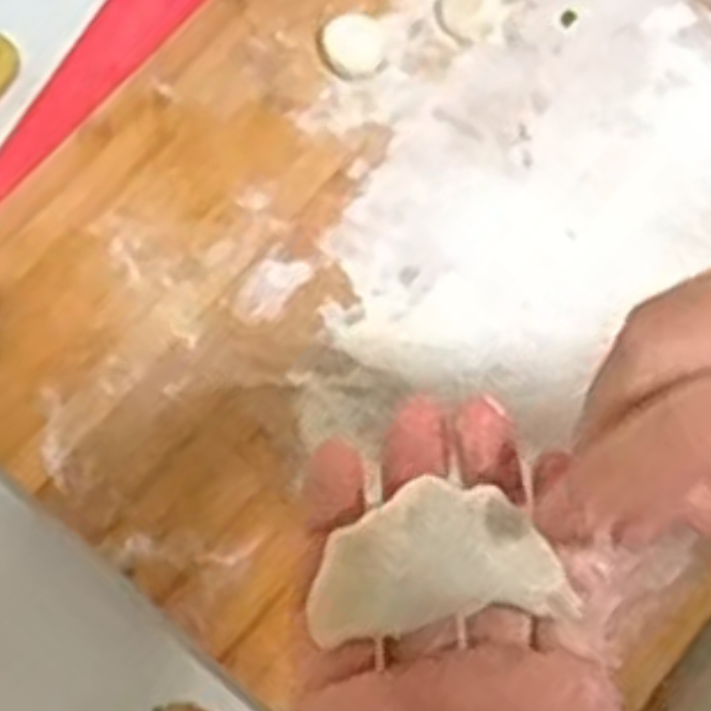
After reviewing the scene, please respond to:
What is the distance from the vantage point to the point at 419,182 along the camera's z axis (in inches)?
26.94

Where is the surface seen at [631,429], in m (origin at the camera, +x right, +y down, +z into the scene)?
(0.057, 0.015, 0.298)

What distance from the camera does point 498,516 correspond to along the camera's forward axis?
1.099ft

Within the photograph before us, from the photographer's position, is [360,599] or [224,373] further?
[224,373]

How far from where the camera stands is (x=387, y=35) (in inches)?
28.00

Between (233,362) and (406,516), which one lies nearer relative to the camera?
(406,516)

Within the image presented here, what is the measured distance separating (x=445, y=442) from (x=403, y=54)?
1.287 feet

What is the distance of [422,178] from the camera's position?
26.95 inches

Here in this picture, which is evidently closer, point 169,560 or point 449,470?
point 449,470

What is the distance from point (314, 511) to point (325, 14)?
411mm

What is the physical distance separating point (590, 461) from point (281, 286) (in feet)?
1.26

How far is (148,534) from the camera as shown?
2.136 feet

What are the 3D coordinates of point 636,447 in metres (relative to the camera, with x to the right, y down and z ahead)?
(0.057, 0.019, 0.295)

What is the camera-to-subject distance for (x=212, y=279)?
0.68 meters

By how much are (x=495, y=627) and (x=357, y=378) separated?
0.31m

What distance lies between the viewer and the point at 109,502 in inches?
25.82

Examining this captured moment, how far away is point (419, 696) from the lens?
0.35 metres

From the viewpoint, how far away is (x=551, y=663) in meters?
0.34

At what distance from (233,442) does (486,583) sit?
331mm

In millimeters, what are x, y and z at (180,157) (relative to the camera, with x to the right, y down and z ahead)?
(-83, -94, 701)
